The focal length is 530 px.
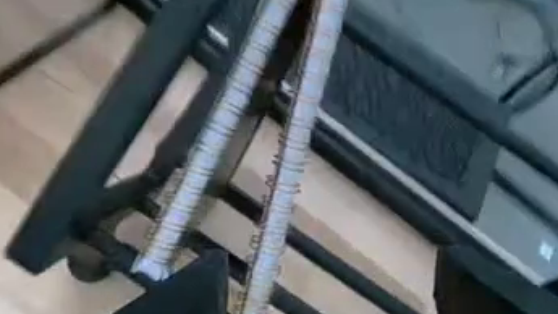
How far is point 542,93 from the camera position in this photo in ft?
5.246

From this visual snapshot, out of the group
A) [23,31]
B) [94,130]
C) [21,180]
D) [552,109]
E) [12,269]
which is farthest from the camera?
[552,109]

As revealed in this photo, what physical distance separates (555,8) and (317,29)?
2424mm

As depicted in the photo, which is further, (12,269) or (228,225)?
(228,225)

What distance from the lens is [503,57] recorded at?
75.90 inches

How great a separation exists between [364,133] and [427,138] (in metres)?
0.101

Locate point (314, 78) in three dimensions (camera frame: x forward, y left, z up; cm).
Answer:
(19.8, -1.3, 2.9)

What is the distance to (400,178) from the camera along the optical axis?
0.452 meters

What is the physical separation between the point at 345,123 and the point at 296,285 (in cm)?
35.0

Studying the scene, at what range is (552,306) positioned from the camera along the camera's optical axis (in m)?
0.076

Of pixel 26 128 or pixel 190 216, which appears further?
pixel 26 128

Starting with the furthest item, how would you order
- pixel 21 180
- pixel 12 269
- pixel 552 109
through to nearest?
pixel 552 109 > pixel 21 180 > pixel 12 269

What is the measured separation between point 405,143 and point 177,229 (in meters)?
0.551

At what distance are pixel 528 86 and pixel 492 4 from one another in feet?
2.275

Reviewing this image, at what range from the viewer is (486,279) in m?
0.087

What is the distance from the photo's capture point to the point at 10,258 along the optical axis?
0.200 metres

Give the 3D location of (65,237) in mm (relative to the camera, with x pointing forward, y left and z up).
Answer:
(199, 82, -31)

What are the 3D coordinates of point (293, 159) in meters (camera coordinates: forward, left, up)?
(0.203, -0.006, -0.001)

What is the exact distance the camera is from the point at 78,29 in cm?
42.9

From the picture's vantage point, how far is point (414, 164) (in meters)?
0.699

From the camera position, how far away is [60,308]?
319 millimetres

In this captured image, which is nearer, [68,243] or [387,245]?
[68,243]

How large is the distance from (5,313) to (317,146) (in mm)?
260
